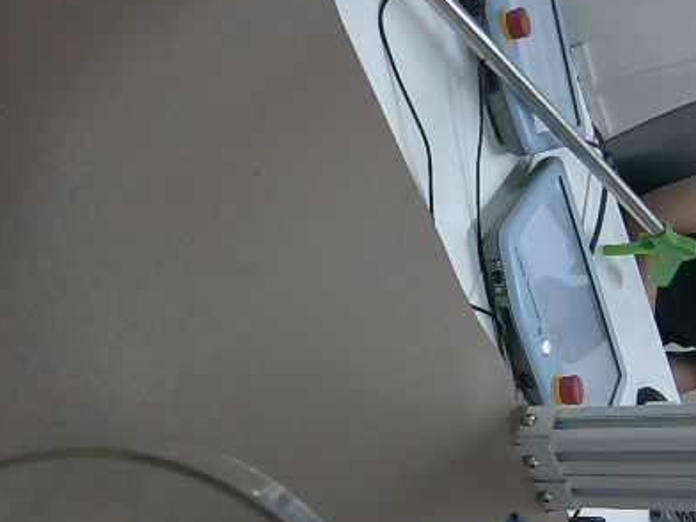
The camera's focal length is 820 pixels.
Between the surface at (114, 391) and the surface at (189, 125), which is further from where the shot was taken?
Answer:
the surface at (189, 125)
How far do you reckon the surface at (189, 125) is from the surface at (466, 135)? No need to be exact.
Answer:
~474 millimetres
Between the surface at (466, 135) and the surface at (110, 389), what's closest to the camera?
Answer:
the surface at (110, 389)
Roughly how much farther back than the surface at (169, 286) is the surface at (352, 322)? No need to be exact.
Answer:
~93 millimetres
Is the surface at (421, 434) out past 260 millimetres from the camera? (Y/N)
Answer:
Y
